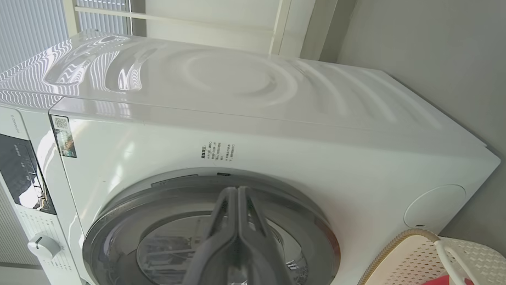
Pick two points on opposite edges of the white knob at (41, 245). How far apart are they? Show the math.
Real size: about 5.4 cm
Opposite edges: (32, 238), (54, 255)
Apparent size = sqrt((54 - 32)^2 + (255 - 238)^2) = 28 px
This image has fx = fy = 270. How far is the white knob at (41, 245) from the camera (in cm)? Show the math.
Depth = focal length * real size / apparent size = 270 * 5.4 / 28 = 52.1 cm
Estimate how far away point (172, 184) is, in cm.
40.5
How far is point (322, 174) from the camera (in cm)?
42.1
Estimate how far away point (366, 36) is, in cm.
89.5
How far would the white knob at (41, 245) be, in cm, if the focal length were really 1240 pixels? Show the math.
Depth = focal length * real size / apparent size = 1240 * 5.4 / 28 = 239.1 cm
